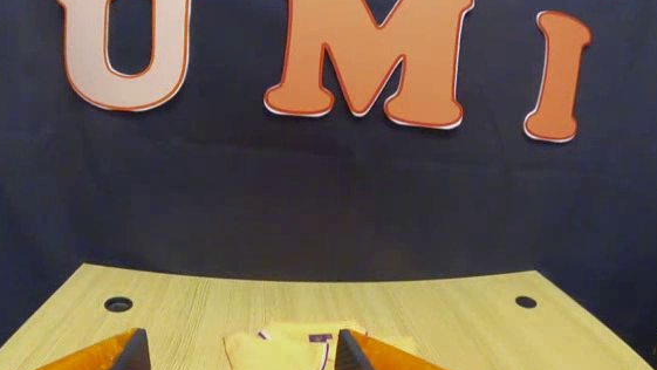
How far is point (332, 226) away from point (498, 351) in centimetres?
42.0

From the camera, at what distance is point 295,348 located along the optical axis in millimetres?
538

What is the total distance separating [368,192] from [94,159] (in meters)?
0.532

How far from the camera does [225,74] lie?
609mm

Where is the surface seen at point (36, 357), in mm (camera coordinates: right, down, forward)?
(-418, 311, 381)

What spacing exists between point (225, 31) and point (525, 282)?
0.882 m

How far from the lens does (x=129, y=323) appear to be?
1.743 ft

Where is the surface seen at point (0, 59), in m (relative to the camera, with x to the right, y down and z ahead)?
(-0.638, -0.295, 0.494)

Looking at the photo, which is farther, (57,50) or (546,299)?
(546,299)

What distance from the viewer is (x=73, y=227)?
0.639 meters

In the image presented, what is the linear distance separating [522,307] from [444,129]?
44.6cm

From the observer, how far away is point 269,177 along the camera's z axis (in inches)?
26.87

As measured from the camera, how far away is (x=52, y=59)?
0.533 meters

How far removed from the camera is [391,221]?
73.7 cm

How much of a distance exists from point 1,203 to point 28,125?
0.690 feet

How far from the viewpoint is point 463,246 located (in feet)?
2.565

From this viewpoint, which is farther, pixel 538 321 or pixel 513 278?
pixel 513 278

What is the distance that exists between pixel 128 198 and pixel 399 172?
52.5 cm

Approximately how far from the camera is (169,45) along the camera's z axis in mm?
572

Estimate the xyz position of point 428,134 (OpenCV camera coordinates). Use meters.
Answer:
(0.191, -0.106, 0.686)
